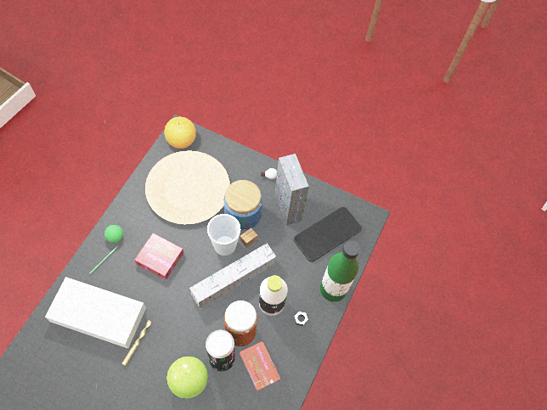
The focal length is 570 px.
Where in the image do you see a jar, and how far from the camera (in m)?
[241, 322], 1.072 m

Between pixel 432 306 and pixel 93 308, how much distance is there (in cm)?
121.2

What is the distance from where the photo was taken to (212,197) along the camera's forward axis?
1327mm

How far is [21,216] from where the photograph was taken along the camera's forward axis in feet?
6.606

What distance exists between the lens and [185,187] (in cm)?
133.9

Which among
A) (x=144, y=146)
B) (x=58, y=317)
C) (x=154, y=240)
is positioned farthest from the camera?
(x=144, y=146)

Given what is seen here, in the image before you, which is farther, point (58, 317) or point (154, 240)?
point (154, 240)

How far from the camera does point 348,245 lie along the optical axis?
1.042m

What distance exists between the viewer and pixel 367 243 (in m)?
1.300

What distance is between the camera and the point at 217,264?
125.8cm

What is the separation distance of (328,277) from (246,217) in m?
0.228

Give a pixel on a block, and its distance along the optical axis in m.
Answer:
(248, 238), 1.260 m

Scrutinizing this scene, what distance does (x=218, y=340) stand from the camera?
1.045m

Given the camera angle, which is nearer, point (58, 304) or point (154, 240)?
point (58, 304)

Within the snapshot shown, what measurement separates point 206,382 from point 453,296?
3.752 ft

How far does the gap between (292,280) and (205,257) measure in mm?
202

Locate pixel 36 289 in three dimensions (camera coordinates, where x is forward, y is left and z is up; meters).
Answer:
(1.892, 0.798, -0.286)

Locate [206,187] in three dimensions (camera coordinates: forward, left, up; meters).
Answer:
(1.342, 0.158, 0.042)

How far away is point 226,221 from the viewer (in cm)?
123.3

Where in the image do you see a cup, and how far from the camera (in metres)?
[223,233], 1.277 metres

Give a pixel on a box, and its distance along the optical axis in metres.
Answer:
(159,256), 1.230 metres
